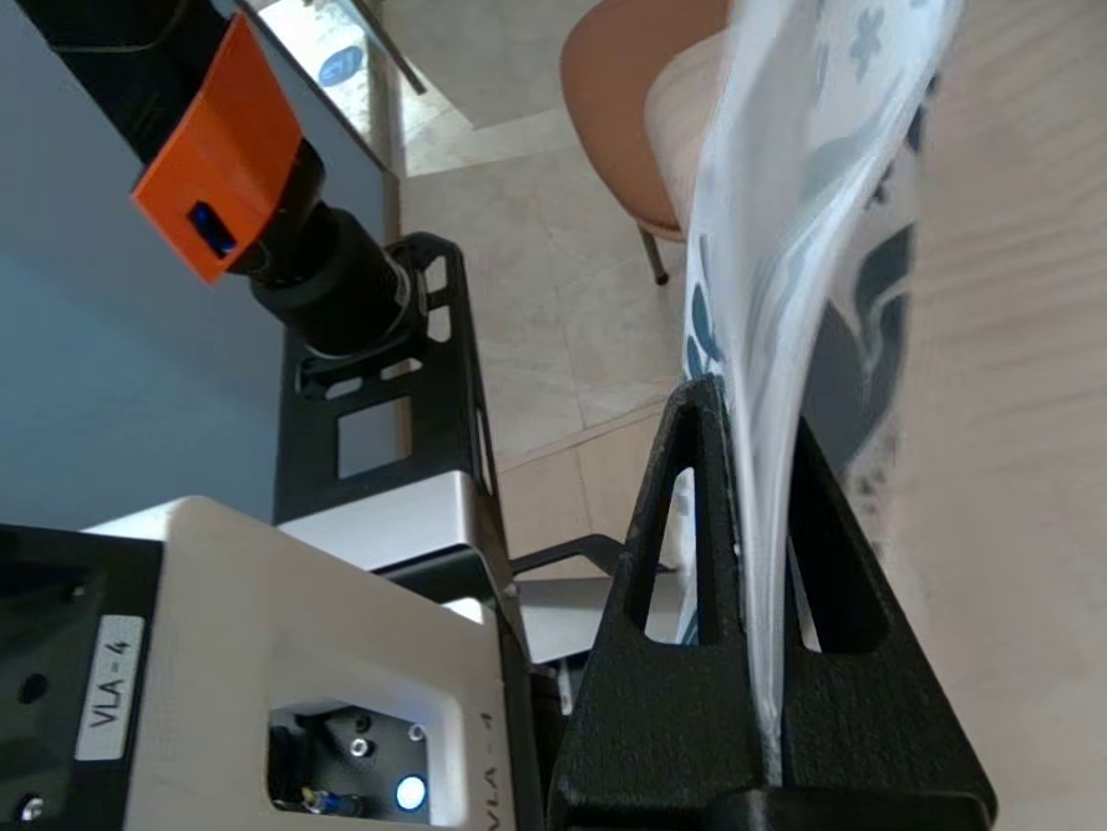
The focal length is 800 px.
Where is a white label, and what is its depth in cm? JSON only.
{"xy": [105, 714], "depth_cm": 21.9}
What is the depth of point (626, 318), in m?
1.392
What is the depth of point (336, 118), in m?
1.616
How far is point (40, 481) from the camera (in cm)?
104.2
